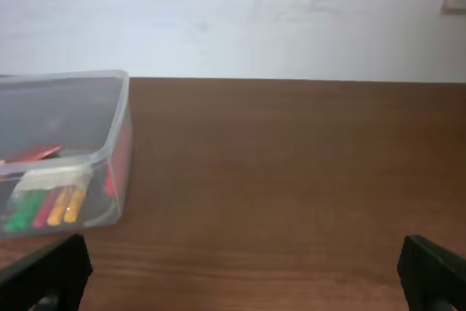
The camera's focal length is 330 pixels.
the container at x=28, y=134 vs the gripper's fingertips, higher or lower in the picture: higher
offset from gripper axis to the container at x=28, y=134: left by 28.9 cm, then down by 11.6 cm
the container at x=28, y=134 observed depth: 43.6 cm
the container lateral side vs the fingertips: left
